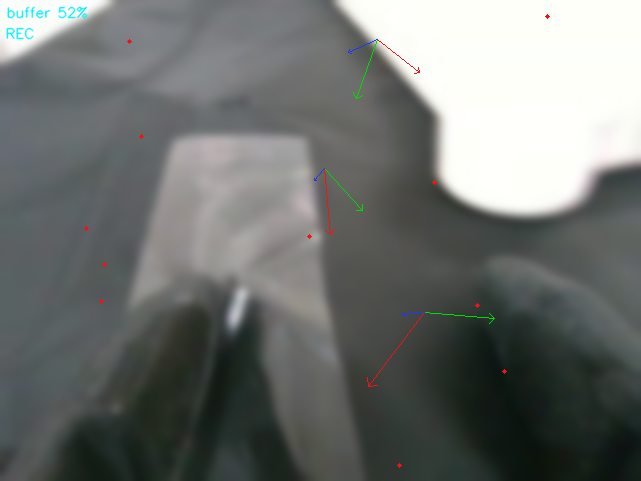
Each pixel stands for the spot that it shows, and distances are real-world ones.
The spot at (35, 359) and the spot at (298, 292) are 6.9 cm apart.
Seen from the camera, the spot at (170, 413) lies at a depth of 6.8 cm.
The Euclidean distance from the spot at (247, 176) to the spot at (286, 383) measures 7.5 cm.
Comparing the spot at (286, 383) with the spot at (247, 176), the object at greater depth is the spot at (247, 176).
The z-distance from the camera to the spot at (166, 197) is 13.8 cm.
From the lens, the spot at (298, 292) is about 10.9 cm away.
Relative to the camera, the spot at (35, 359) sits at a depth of 10.3 cm.
